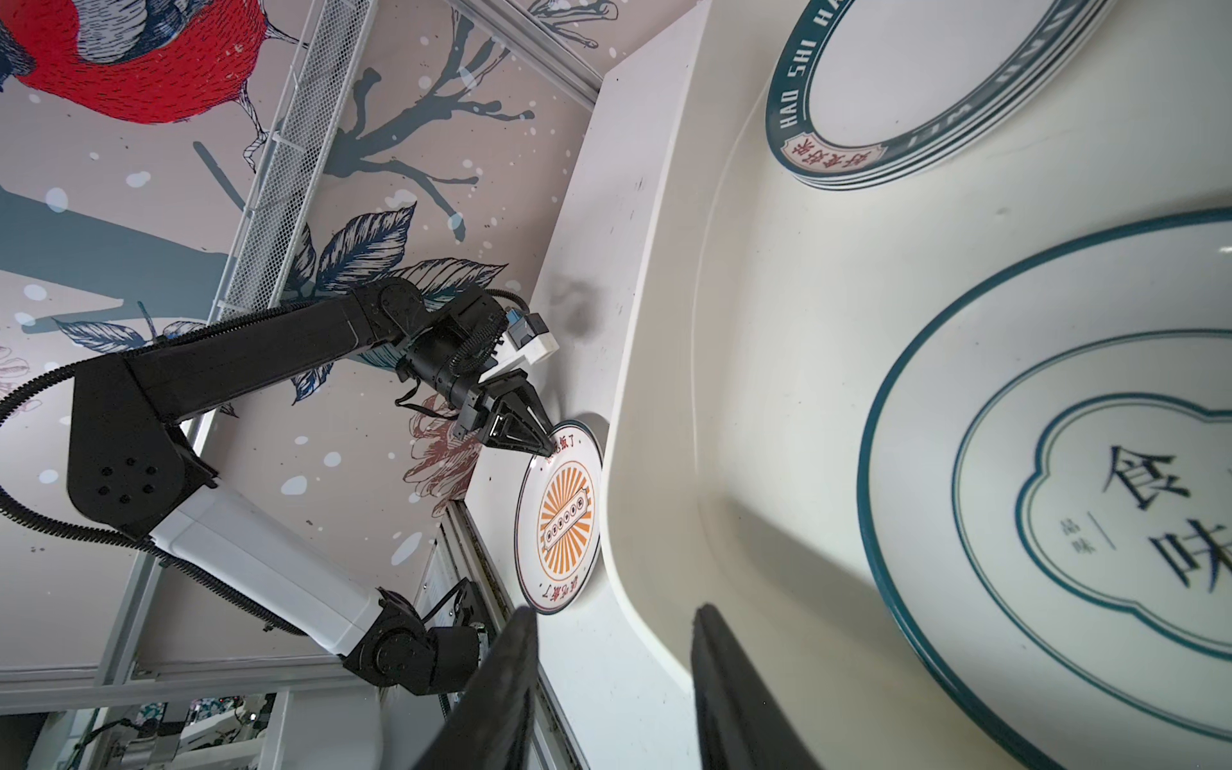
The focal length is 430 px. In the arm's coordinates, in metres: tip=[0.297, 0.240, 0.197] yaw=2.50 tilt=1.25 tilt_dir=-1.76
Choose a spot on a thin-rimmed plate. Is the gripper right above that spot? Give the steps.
Thin-rimmed plate: pixel (1046, 453)
Spot straight below the gripper: (918, 639)
Error right in the picture ≈ 0.064 m
Error up in the picture ≈ 0.058 m
Picture right, in the arm's axes = (cos(yaw), sin(yaw)) = (cos(2.50), sin(2.50)) = (-0.801, 0.598)
Picture up, in the arm's axes = (-sin(yaw), cos(yaw)) = (-0.598, -0.801)
Move = error right · picture right + error up · picture up = 0.064 · (-0.801, 0.598) + 0.058 · (-0.598, -0.801) = (-0.086, -0.008) m
Goal = tip + move = (0.297, 0.240) + (-0.086, -0.008) = (0.211, 0.232) m
Distance to move = √((-0.086)² + (-0.008)²) = 0.086 m
Lined up (within 0.02 m)? 0.086 ≥ 0.02, so no
